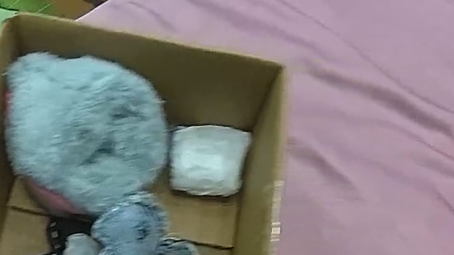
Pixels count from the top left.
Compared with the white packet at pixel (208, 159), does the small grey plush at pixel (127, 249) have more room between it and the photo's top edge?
yes
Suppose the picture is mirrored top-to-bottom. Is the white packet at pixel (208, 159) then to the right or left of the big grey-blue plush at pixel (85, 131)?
right
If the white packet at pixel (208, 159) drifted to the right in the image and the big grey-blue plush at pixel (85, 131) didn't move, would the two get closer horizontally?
no
